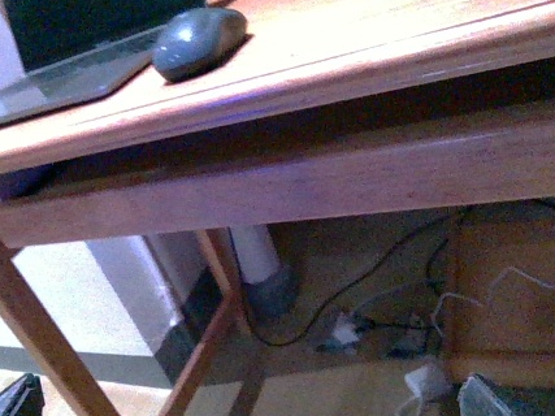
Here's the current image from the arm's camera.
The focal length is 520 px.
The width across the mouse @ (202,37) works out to 4.4 centimetres.
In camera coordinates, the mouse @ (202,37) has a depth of 35.7 centimetres.
